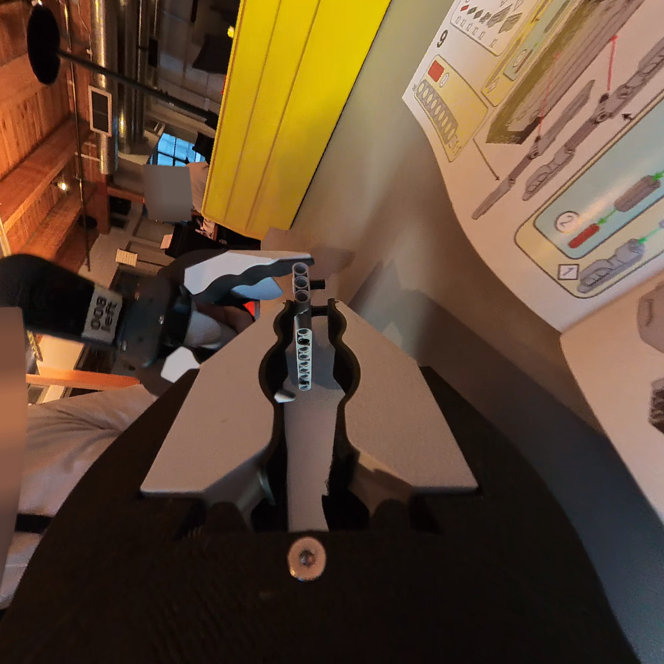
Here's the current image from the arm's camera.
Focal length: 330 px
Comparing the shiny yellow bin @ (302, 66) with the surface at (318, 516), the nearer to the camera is the surface at (318, 516).
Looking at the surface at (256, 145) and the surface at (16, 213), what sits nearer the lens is the surface at (256, 145).
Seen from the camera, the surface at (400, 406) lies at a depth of 8.3 centimetres.
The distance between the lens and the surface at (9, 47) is 381.6 centimetres.
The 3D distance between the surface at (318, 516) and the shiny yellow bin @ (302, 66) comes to 33.4 centimetres.
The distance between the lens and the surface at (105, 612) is 4.3 centimetres.
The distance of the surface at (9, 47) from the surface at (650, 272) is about 658.2 centimetres.
